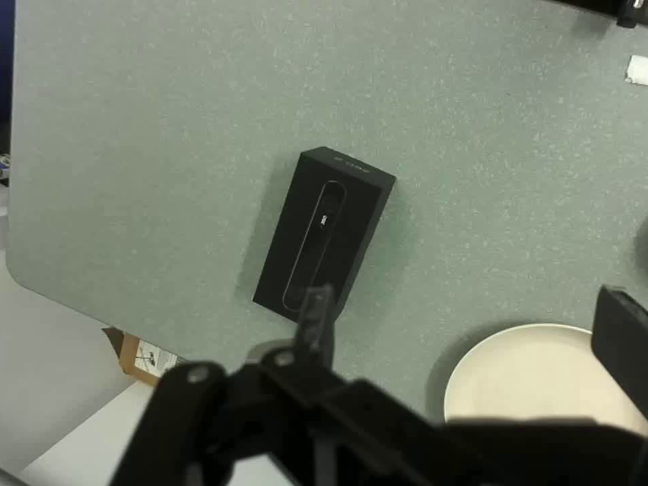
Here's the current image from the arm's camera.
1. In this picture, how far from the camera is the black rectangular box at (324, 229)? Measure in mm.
Depth: 576 millimeters.
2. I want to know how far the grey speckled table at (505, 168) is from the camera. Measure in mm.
That's 556 millimeters.
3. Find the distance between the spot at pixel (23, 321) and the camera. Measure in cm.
124.9 centimeters, roughly.
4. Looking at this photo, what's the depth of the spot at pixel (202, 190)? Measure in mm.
Depth: 712 millimeters.
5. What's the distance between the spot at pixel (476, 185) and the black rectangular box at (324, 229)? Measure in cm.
Around 18.7 centimeters.
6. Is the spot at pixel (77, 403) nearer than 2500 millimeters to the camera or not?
Yes.
